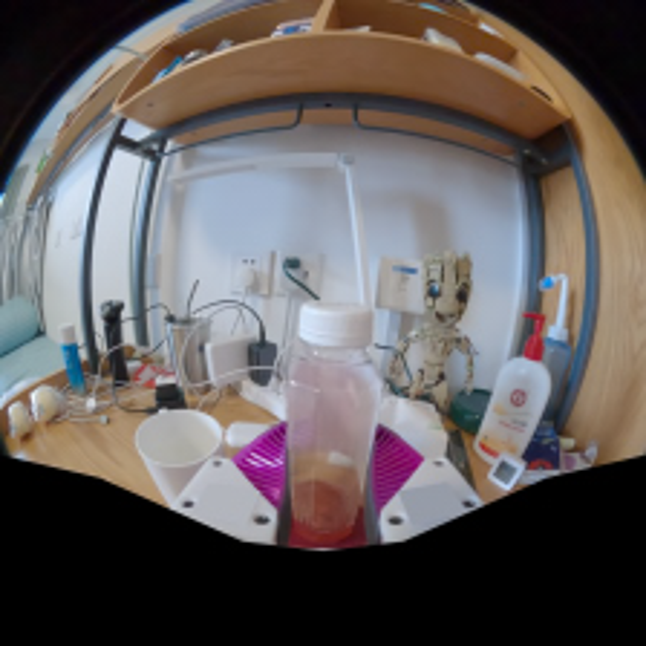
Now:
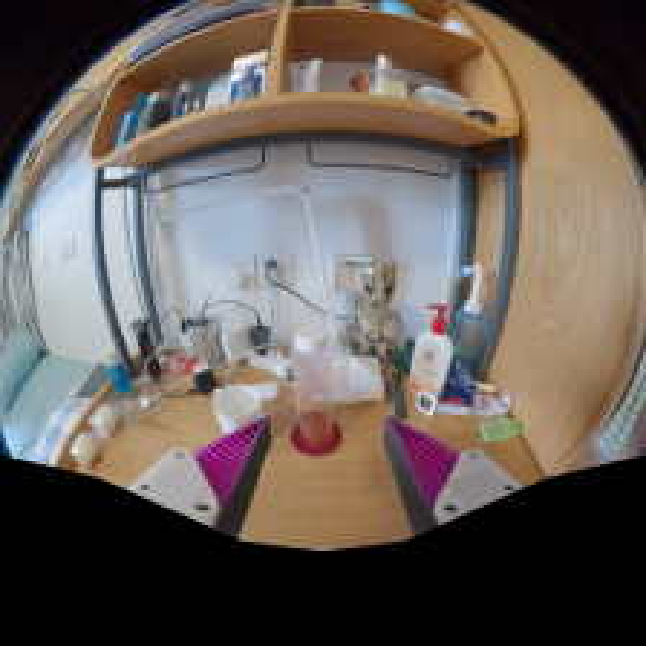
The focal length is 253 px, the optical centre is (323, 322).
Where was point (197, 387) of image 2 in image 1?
[156, 406]
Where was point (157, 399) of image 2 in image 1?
[105, 406]
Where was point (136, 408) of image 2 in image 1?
[81, 407]
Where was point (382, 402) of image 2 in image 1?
hidden
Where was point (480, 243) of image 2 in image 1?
[552, 259]
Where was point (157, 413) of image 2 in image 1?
[98, 423]
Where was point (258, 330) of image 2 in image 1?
[259, 346]
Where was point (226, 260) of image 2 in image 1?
[236, 254]
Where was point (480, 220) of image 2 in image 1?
[550, 231]
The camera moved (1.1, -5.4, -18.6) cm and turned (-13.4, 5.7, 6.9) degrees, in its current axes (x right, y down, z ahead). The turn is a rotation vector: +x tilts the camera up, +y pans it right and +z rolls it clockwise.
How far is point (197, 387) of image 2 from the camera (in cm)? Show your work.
Match in image 1: (156, 406)
Lens distortion: too large to triangulate
Depth ≈ 47.0 cm
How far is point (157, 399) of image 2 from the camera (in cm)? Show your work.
Match in image 1: (105, 406)
Lens distortion: too large to triangulate
Depth ≈ 44.4 cm
